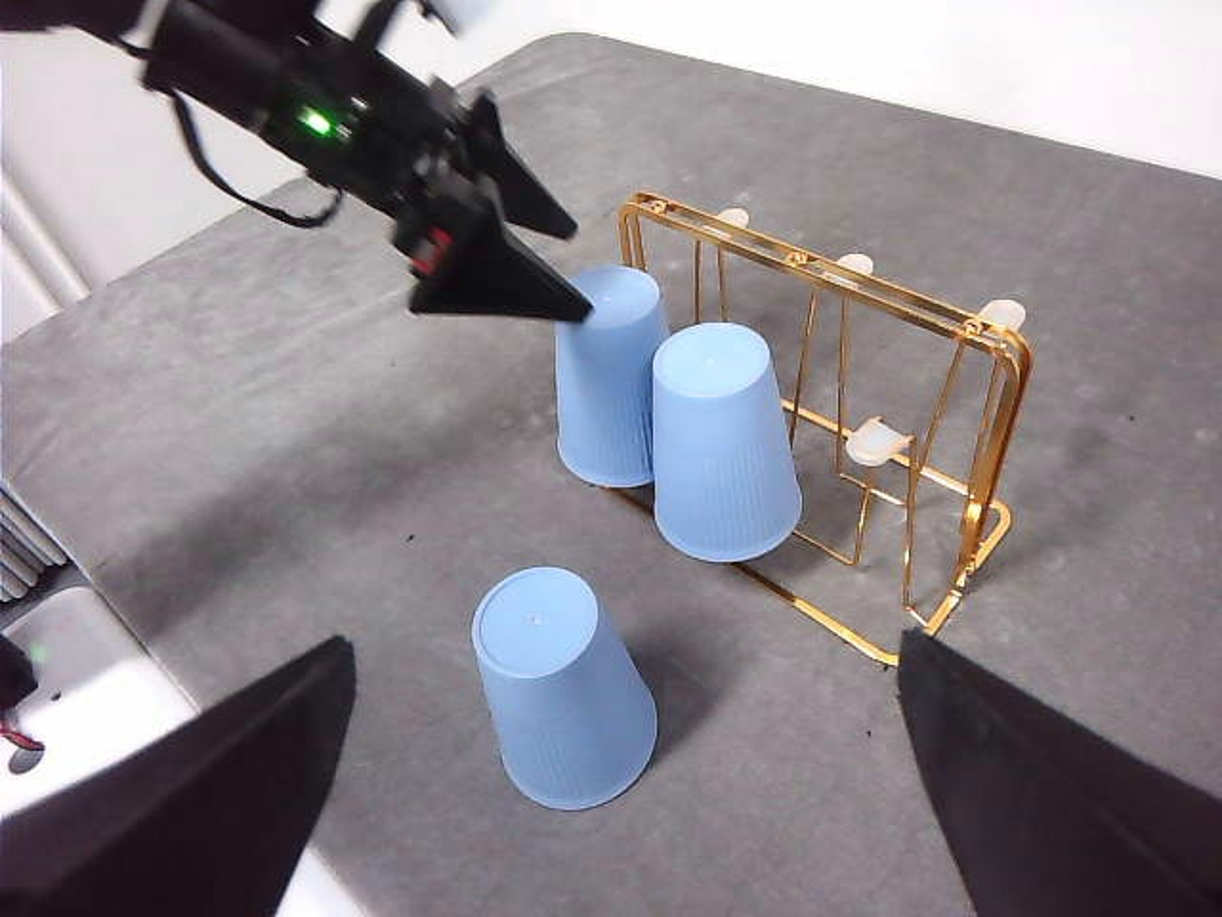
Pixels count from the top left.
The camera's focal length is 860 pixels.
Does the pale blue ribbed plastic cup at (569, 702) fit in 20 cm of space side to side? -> yes
